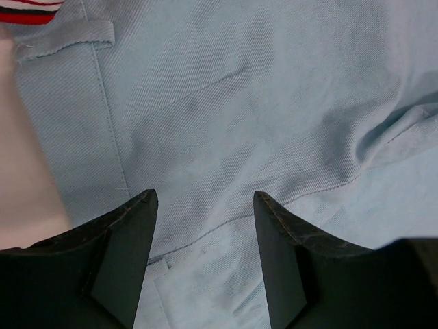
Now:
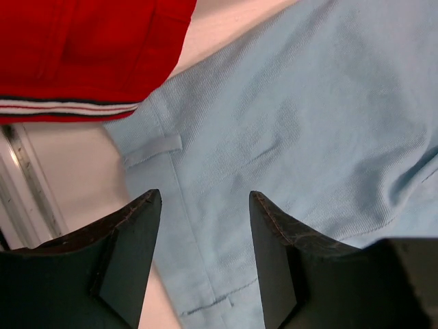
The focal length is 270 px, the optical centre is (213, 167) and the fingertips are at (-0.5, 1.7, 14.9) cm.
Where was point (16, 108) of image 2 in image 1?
out of view
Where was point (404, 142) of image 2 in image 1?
[376, 94]
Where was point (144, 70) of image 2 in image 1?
out of view
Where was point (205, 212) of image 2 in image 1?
[143, 145]
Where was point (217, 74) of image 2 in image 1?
out of view
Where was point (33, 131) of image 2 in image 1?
out of view
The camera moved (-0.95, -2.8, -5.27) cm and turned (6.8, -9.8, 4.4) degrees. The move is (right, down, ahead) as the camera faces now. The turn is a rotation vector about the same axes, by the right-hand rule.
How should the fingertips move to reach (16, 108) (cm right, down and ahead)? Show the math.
Same point in image 1: out of view, so can't triangulate
Depth by eye ≈ 14.7 cm
Right of the camera ≈ -10.9 cm
Down from the camera ≈ -3.2 cm
Offset = (right, down, depth) − fingertips = (-10.9, -3.2, 14.7) − (-0.5, 1.7, 14.9) = (-10.4, -4.9, -0.2) cm
Between the fingers? no
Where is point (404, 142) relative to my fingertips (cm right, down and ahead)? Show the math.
Same point in image 1: (376, 94)
Lens distortion: small
With the camera's turn undone = (376, 94) rotated by (-6.8, 9.8, -4.4) degrees = (435, 105)
Shift in y = 105 − 142 = -37 px
Pixels from centre = 105 − 167 = -62 px
Depth = (focal length × move down − pixels from centre × move ahead) ÷ shift = (270 × (-2.8) − (-62) × (-5.27)) ÷ (-37) = (-756 − 326.74) ÷ (-37) = -1082.74 ÷ (-37) = 29.3 cm
Right of the camera ≈ 21.0 cm
Down from the camera ≈ -2.7 cm
Offset = (right, down, depth) − fingertips = (21.0, -2.7, 29.3) − (-0.5, 1.7, 14.9) = (21.5, -4.4, 14.4) cm
Between the fingers? no
